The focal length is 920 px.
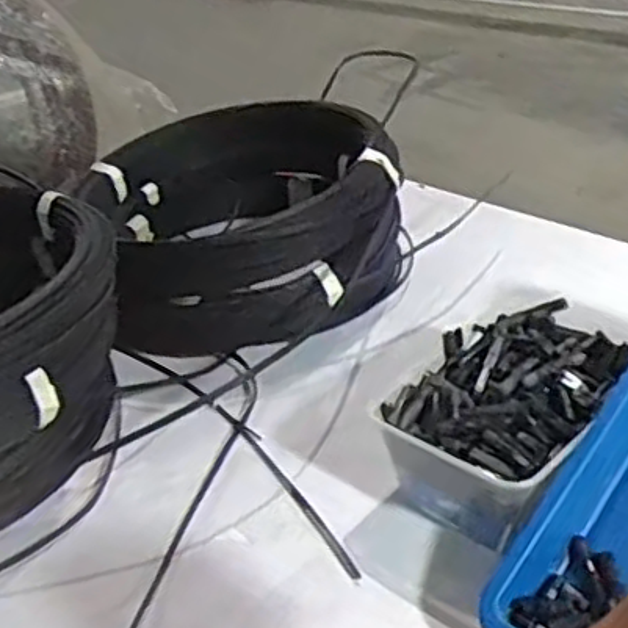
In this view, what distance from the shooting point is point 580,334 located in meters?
0.605

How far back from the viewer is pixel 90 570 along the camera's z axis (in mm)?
555

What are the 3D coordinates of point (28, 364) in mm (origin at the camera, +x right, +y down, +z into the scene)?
(-168, 29, 550)

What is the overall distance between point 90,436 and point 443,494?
254mm

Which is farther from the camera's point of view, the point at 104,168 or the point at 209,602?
the point at 104,168

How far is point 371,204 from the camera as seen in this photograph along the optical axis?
28.92 inches

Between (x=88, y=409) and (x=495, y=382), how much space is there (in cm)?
27.0

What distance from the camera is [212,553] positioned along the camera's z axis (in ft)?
1.878

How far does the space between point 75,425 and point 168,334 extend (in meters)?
0.122

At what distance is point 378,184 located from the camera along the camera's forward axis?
29.07 inches

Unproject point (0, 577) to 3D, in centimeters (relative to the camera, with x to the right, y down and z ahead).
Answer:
(-18.6, 15.6, 55.9)

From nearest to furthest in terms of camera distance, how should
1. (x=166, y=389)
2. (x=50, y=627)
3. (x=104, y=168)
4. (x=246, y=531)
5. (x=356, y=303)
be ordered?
(x=50, y=627)
(x=246, y=531)
(x=166, y=389)
(x=356, y=303)
(x=104, y=168)

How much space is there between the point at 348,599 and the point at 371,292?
1.018ft

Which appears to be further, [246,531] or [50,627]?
[246,531]

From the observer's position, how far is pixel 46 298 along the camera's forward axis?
1.799ft

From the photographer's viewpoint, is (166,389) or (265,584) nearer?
(265,584)

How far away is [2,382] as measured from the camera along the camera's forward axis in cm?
54.0

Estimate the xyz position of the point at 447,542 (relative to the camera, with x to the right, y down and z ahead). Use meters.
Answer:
(0.081, 0.138, 0.558)

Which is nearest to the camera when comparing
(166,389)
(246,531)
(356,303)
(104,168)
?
(246,531)

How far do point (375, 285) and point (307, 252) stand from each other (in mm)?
91

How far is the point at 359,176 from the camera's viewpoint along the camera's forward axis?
2.365ft

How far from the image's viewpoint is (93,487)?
2.045 ft

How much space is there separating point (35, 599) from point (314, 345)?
0.289m
